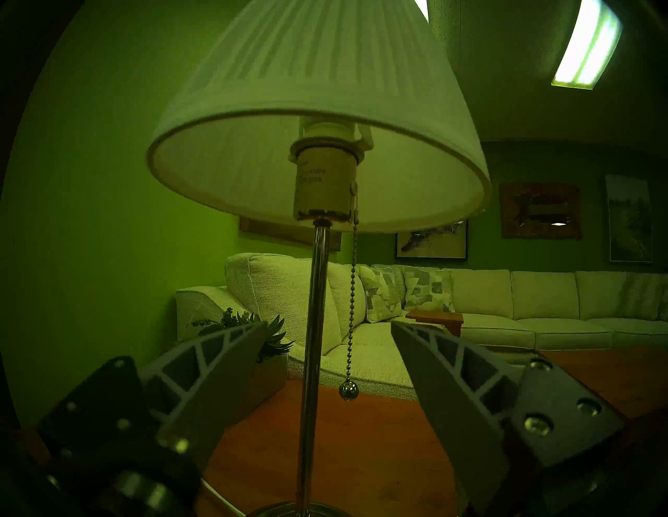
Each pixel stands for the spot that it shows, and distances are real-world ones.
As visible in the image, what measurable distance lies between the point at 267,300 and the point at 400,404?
53.1cm

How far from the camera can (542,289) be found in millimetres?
2110

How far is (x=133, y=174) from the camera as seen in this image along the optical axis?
2.284 ft

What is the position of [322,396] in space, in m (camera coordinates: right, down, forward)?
(-0.017, 0.315, 0.552)

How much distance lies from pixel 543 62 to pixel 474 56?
579 millimetres

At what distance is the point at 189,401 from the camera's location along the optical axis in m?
0.064

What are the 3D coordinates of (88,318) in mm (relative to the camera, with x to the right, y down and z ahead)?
(-653, 167, 576)

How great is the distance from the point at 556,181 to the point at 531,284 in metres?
1.223

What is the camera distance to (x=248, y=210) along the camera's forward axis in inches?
9.72

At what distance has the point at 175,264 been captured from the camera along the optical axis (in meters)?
0.851

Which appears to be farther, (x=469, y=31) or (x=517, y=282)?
(x=517, y=282)

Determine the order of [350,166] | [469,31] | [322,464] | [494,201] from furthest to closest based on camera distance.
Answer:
[494,201] → [469,31] → [322,464] → [350,166]

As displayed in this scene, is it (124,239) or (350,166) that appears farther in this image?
(124,239)

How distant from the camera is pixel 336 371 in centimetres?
63.9

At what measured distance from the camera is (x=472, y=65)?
5.624ft

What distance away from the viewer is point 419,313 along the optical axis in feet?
5.628

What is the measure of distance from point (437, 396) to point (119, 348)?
90.3 cm

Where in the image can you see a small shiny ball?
(349, 391)
